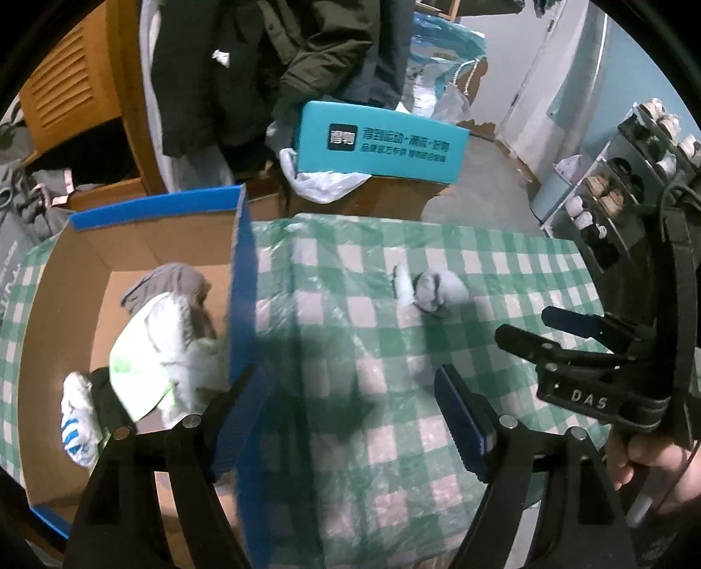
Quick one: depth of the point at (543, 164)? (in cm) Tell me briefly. The point at (543, 164) sits 119.9 centimeters from the camera.
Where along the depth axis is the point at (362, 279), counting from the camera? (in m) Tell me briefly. In this image, the depth of the point at (362, 279) is roughly 0.304 meters.
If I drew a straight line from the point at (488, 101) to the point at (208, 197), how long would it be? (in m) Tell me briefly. Taking depth into account, the point at (488, 101) and the point at (208, 197) are 1.831 meters apart.
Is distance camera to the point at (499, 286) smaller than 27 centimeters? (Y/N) N
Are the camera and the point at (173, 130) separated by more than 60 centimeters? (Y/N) N
